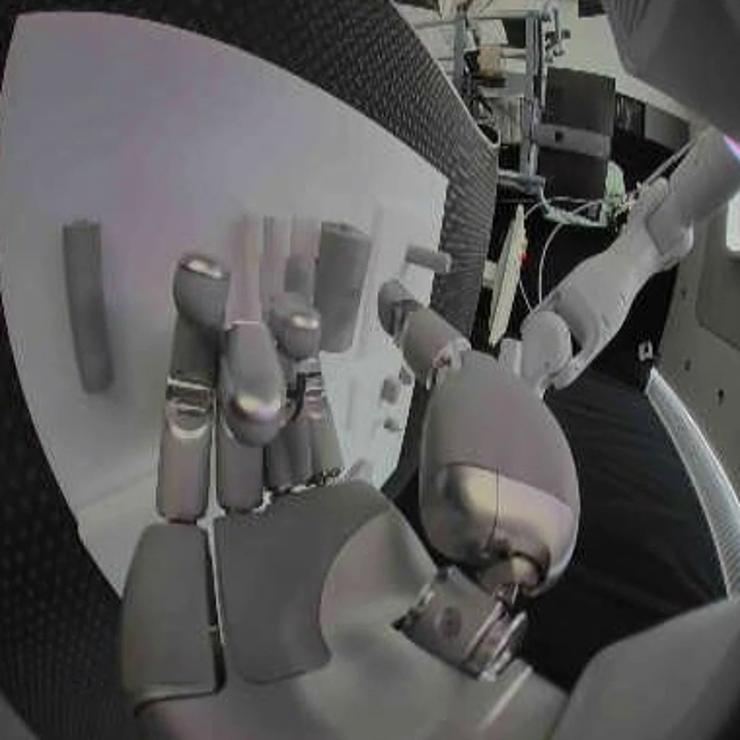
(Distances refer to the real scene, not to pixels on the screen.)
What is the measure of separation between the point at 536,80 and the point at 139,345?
4.724ft

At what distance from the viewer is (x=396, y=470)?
18.75 inches

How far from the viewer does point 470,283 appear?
0.556 metres

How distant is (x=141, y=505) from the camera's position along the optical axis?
10.7 centimetres

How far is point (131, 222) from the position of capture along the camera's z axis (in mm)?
70

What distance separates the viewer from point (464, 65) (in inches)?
30.12

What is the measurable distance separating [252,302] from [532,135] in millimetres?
1239

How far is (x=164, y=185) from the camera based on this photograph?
7.5 centimetres

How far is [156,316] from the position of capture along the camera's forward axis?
0.301 feet

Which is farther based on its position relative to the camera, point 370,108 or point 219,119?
point 370,108

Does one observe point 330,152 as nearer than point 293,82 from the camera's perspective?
No

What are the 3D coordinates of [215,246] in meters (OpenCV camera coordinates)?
(-0.072, -0.045, 0.104)

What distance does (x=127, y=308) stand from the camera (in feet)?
0.261

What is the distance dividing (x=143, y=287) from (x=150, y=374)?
0.112 ft

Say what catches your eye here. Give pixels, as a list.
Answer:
- long grey bar (86,304)
- white board (102,156)

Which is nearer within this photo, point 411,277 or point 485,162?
point 411,277

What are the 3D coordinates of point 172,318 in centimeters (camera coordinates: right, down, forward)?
(-9.1, -1.7, 9.9)

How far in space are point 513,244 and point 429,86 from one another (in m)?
1.153
